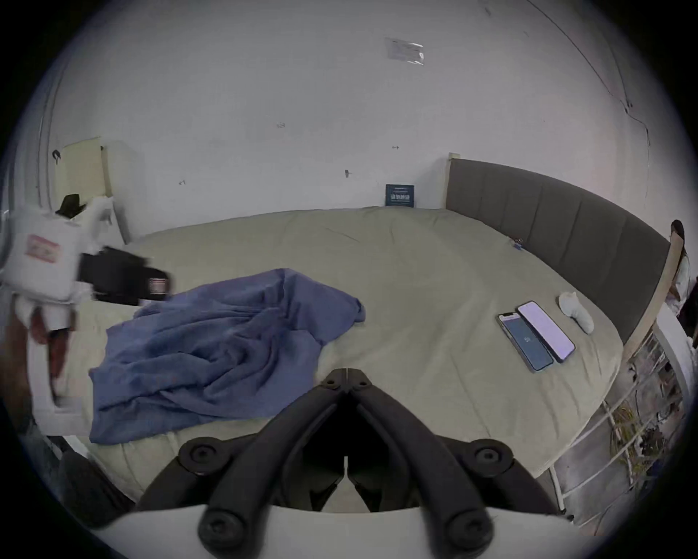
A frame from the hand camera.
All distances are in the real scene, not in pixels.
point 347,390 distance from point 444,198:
1301 millimeters
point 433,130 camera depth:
919 millimeters
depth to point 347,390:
86 millimeters
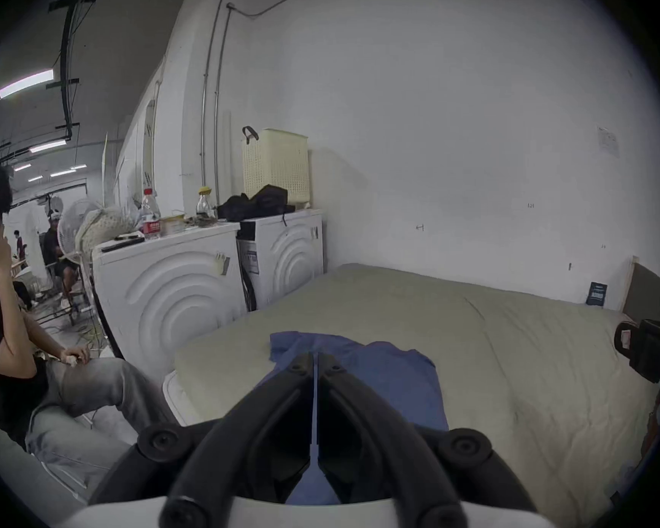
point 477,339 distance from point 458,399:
276 millimeters
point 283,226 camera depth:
1024 millimeters
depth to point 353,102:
1132 millimeters
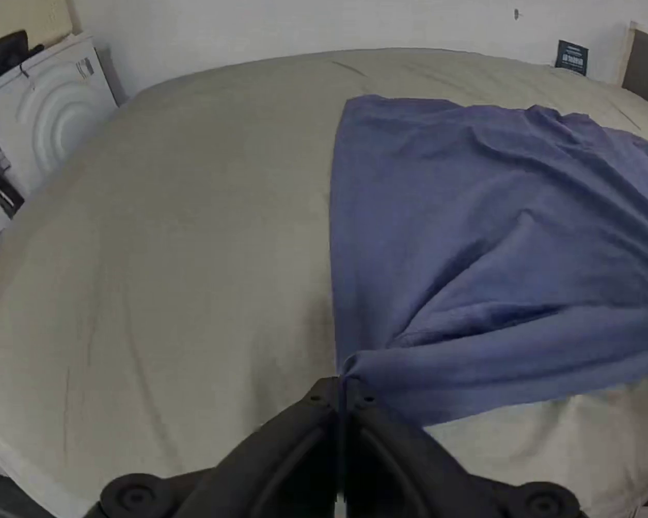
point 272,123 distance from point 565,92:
715 millimeters
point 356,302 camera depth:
193 millimeters
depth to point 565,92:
485 millimeters
